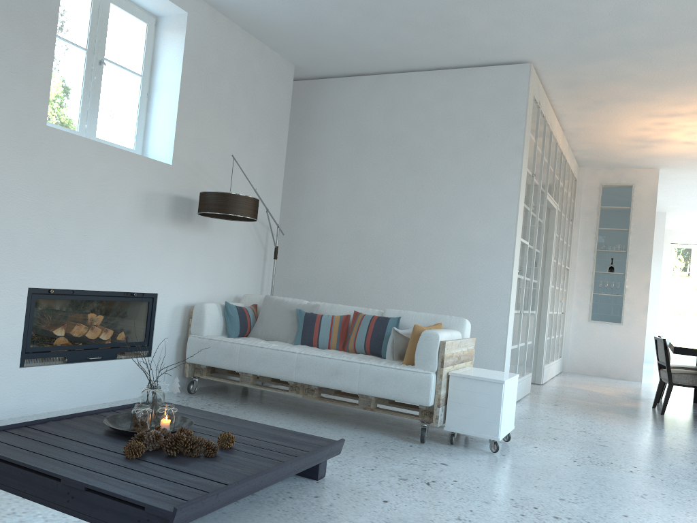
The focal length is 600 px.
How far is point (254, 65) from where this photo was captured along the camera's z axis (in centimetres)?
565

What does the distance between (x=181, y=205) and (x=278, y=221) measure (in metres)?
1.43

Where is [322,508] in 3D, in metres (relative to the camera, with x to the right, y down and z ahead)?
(-0.12, 1.08, 2.72)

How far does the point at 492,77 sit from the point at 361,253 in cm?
210

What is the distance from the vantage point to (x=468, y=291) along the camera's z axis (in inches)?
222

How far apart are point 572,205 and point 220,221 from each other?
19.3 ft

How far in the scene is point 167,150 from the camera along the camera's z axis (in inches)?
190

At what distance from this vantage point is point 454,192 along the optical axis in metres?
5.77

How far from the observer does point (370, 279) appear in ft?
20.0

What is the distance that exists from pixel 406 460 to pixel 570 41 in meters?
3.70

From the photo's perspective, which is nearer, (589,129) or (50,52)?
(50,52)

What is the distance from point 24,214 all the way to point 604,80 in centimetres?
518

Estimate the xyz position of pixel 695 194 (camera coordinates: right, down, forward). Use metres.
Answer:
(6.19, -1.33, 10.74)

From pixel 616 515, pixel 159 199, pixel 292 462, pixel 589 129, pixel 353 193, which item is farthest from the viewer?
pixel 589 129

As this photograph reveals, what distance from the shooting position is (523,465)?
3768mm

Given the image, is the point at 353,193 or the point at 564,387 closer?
the point at 353,193

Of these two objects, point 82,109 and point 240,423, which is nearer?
point 240,423

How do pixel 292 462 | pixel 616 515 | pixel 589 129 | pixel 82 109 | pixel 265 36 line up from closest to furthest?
pixel 292 462 → pixel 616 515 → pixel 82 109 → pixel 265 36 → pixel 589 129

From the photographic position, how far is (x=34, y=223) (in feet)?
12.3

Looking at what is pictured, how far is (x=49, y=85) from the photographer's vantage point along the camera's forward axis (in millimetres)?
3782

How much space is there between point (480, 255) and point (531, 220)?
36.4 inches

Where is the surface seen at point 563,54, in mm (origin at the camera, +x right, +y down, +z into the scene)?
(1904, -1899, 5334)

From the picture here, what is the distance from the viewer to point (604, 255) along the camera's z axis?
9382 mm
